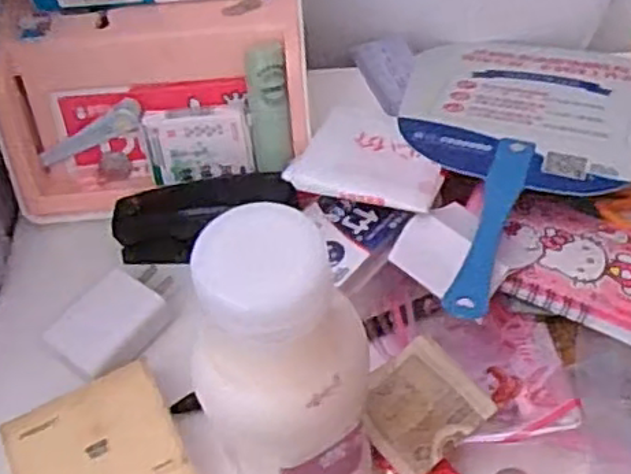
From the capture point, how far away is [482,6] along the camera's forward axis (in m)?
0.54

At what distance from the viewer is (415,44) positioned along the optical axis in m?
0.55

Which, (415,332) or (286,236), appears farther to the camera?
(415,332)

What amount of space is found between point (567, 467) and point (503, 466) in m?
0.03

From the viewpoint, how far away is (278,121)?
433 millimetres

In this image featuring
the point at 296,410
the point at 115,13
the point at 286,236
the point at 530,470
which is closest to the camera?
the point at 286,236

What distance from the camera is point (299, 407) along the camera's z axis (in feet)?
0.82

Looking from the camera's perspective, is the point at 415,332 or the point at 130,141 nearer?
the point at 415,332

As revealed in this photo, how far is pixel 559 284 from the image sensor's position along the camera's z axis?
368mm

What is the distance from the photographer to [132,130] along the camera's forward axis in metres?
0.45

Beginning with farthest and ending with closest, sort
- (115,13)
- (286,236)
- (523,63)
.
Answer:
(523,63) → (115,13) → (286,236)

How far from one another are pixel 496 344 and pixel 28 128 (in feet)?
0.94

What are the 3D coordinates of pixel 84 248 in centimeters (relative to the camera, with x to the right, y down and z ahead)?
(-12.2, 0.6, 42.6)

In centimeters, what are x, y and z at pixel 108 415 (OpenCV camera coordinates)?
(-9.4, 8.2, 36.7)

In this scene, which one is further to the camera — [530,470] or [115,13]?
[115,13]

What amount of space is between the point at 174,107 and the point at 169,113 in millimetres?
11

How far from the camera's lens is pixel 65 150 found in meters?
0.46

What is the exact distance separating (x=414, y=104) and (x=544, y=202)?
0.10 metres

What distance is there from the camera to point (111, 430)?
1.191 feet

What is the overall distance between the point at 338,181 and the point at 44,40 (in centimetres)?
18.7

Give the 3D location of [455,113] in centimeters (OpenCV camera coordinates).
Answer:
(8.5, -7.5, 46.6)

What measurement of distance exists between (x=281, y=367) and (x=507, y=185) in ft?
0.67

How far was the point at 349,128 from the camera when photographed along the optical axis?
0.44m
